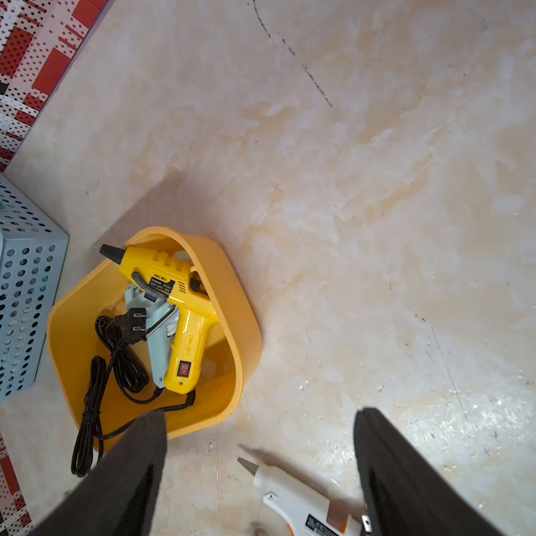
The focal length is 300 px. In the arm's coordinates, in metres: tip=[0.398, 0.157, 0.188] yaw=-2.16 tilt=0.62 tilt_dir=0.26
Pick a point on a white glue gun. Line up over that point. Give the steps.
White glue gun: at (311, 516)
Going straight down, the gripper lands at: (356, 315)
Offset right in the picture ~ -0.033 m
Offset up in the picture ~ -0.179 m
Picture right, in the arm's axes = (cos(yaw), sin(yaw)) = (cos(-2.16), sin(-2.16)) = (-0.556, -0.831)
Picture up, in the arm's axes = (-sin(yaw), cos(yaw)) = (0.831, -0.556)
Move = offset right * picture right + offset up * picture up = -0.033 * (-0.556, -0.831) + (-0.179) * (0.831, -0.556) = (-0.130, 0.127) m
Target = tip + move = (0.398, 0.157) + (-0.130, 0.127) = (0.268, 0.284) m
Distance to move = sqrt((-0.130)**2 + 0.127**2) = 0.182 m
Lined up before moving (within 0.02 m)? 0.182 >= 0.02, so no
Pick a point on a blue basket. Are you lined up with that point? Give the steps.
Blue basket: at (31, 239)
Going straight down, the gripper lands at: (356, 315)
Offset right in the picture ~ -0.370 m
Offset up in the picture ~ 0.058 m
Picture right, in the arm's axes = (cos(yaw), sin(yaw)) = (cos(-2.16), sin(-2.16)) = (-0.556, -0.831)
Picture up, in the arm's axes = (-sin(yaw), cos(yaw)) = (0.831, -0.556)
Move = offset right * picture right + offset up * picture up = -0.370 * (-0.556, -0.831) + 0.058 * (0.831, -0.556) = (0.254, 0.275) m
Target = tip + move = (0.398, 0.157) + (0.254, 0.275) = (0.652, 0.432) m
Distance to move = sqrt(0.254**2 + 0.275**2) = 0.374 m
Lined up (within 0.02 m)? 0.374 >= 0.02, so no
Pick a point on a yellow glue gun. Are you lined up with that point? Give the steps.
Yellow glue gun: at (150, 269)
Going straight down, the gripper lands at: (356, 315)
Offset right in the picture ~ -0.161 m
Offset up in the picture ~ 0.034 m
Picture right, in the arm's axes = (cos(yaw), sin(yaw)) = (cos(-2.16), sin(-2.16)) = (-0.556, -0.831)
Picture up, in the arm's axes = (-sin(yaw), cos(yaw)) = (0.831, -0.556)
Move = offset right * picture right + offset up * picture up = -0.161 * (-0.556, -0.831) + 0.034 * (0.831, -0.556) = (0.118, 0.115) m
Target = tip + move = (0.398, 0.157) + (0.118, 0.115) = (0.516, 0.272) m
Distance to move = sqrt(0.118**2 + 0.115**2) = 0.165 m
Lined up (within 0.02 m)? 0.165 >= 0.02, so no
